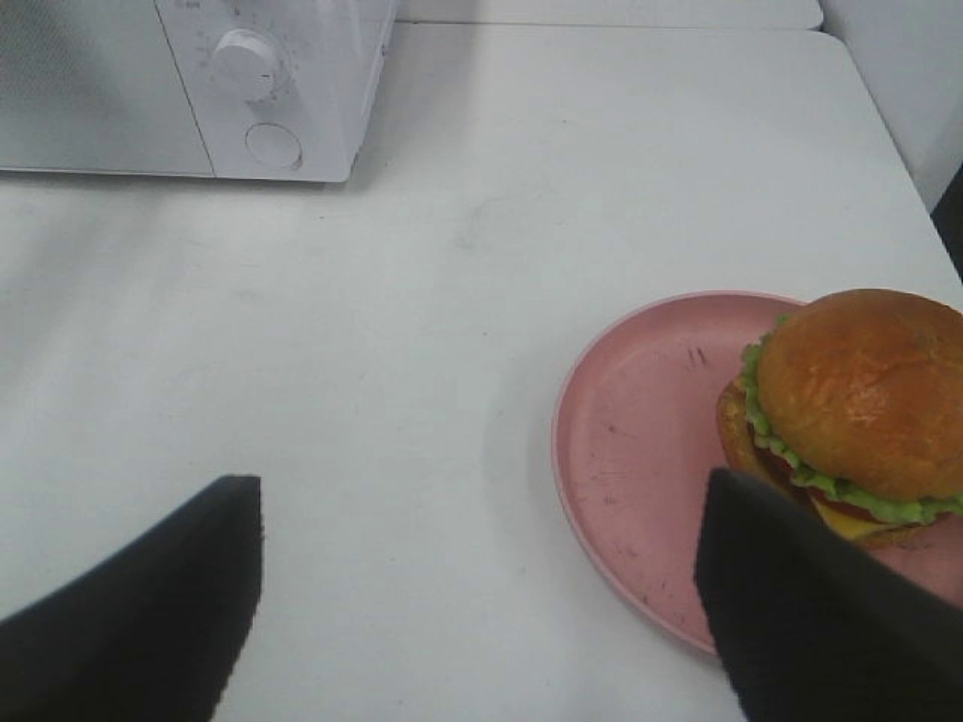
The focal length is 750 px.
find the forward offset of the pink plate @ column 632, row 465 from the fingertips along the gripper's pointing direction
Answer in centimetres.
About 24.3cm along the axis.

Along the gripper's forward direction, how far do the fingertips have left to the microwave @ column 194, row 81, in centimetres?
Still 38.5cm.

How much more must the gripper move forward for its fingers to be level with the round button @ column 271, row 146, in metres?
About 0.406m along the axis.

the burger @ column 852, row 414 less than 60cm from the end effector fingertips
yep

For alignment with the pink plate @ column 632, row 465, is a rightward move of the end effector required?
yep

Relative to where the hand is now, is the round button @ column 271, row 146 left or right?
Left!

